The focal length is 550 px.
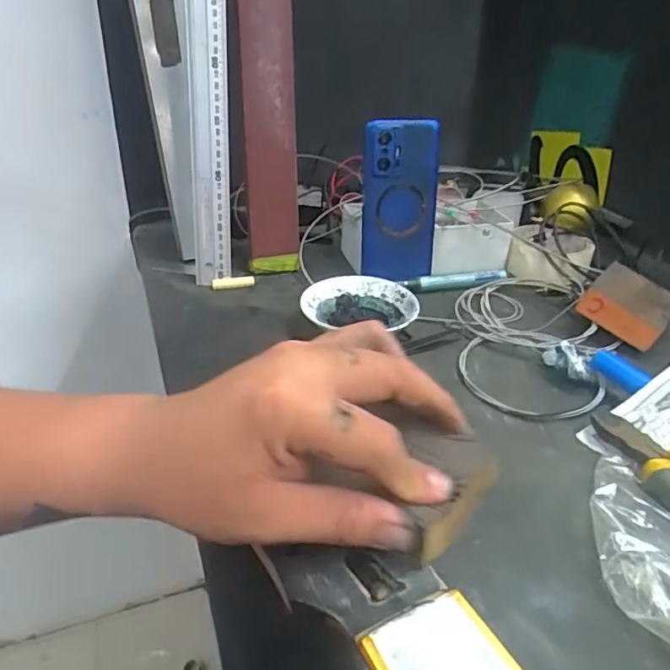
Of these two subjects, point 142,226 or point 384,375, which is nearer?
point 384,375

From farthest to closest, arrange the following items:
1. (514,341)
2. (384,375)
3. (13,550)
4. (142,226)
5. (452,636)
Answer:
(13,550) → (142,226) → (514,341) → (384,375) → (452,636)

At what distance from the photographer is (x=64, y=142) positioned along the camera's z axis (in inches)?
25.60

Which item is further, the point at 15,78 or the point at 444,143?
the point at 444,143

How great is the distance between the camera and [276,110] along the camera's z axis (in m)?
0.540

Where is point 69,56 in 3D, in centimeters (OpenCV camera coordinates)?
(-28.5, -29.8, 58.9)

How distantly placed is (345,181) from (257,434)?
22.72 inches

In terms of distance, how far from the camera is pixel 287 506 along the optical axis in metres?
0.229

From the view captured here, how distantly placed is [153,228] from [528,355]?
18.93 inches

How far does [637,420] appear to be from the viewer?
39.8cm

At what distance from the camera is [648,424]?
1.285 feet

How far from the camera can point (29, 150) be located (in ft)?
2.173

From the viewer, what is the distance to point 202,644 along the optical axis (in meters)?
0.991

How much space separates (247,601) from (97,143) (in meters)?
0.579

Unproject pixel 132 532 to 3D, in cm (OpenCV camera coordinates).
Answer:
(-36.7, 35.8, 99.3)

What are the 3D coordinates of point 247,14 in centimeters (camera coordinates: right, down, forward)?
(-8.2, -30.2, 51.8)

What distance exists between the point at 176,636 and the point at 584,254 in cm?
94.5

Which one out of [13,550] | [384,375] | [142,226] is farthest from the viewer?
[13,550]

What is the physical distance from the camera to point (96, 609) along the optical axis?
1.016 meters

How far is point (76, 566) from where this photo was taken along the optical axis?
0.983 metres

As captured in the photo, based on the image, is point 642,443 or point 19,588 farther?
point 19,588

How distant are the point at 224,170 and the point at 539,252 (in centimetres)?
34.5

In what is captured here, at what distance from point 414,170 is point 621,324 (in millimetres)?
241
